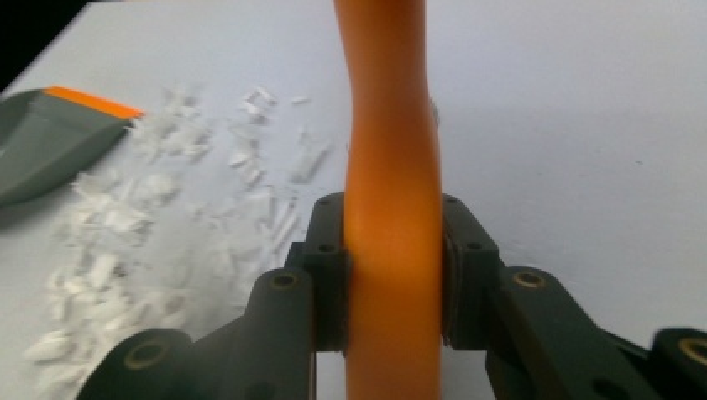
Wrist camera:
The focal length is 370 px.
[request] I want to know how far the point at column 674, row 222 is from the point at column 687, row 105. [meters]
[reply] Around 0.071 m, point to point.
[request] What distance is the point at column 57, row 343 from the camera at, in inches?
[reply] Around 9.1 in.
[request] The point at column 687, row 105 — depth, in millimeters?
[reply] I'd say 190 mm.
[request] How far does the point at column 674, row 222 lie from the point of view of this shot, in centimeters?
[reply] The point at column 674, row 222 sits about 16.4 cm away.
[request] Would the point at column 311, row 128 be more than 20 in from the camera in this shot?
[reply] no
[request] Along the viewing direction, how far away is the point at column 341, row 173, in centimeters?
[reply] It's about 23.3 cm away.
